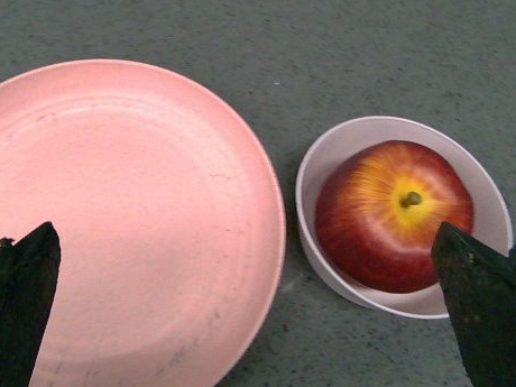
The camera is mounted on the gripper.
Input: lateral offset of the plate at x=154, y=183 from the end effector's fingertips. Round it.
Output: 4 centimeters left
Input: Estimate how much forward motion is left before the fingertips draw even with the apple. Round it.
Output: 10 centimeters
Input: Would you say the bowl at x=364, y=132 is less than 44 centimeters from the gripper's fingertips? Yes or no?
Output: yes
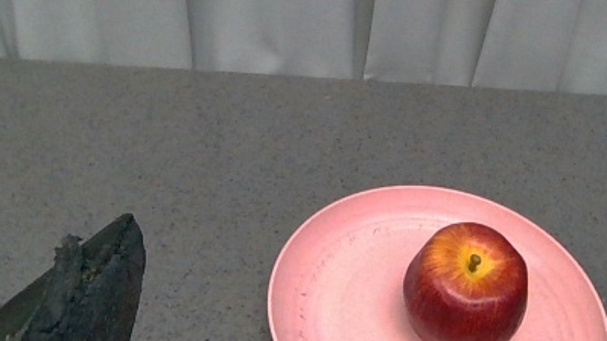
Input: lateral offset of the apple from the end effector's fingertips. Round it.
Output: 7 centimeters right
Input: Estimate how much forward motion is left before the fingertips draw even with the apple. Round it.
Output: 19 centimeters
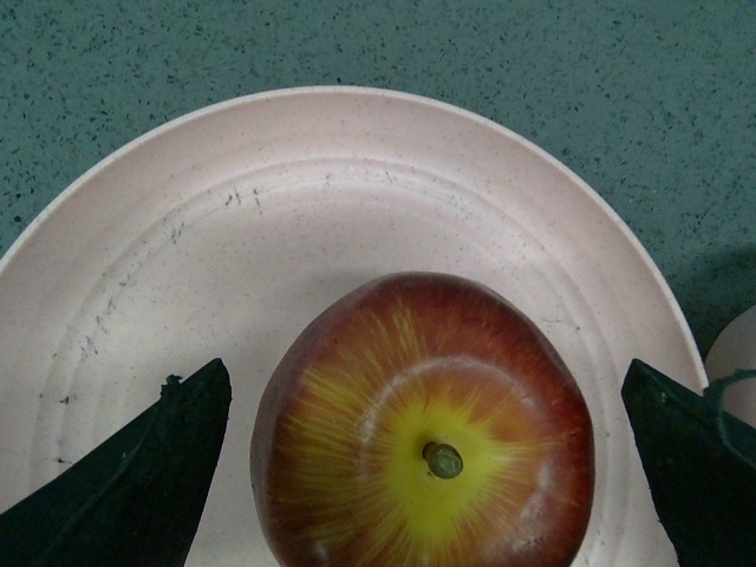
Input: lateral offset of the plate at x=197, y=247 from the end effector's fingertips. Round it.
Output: 7 centimeters left
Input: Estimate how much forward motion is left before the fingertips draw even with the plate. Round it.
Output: 7 centimeters
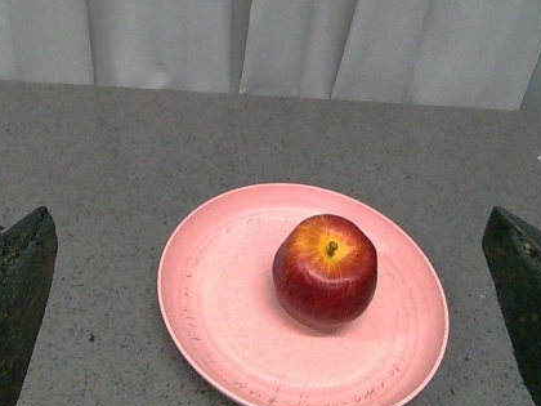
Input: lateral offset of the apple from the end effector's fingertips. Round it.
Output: 7 centimeters right
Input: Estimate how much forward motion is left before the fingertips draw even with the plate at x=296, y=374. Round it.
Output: 15 centimeters
